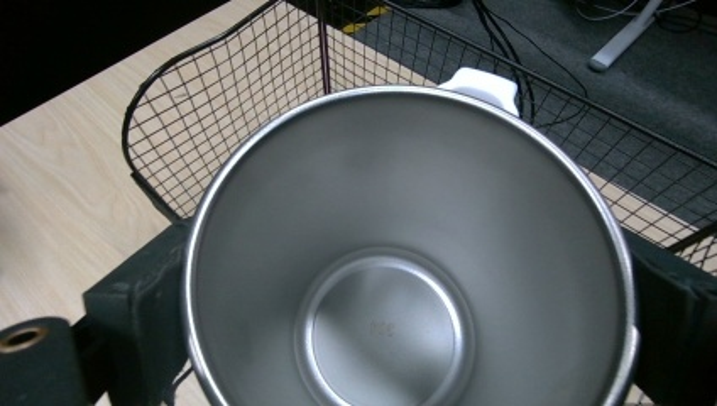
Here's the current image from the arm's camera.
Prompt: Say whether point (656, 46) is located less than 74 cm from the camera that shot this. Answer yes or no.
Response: no

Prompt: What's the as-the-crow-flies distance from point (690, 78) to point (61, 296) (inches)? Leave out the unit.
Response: 79.0

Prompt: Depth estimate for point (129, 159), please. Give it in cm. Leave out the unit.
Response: 25.3

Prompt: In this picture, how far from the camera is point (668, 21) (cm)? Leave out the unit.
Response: 162.2

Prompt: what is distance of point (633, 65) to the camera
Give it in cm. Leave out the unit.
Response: 147.2

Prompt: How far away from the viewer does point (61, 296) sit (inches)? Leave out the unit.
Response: 12.6

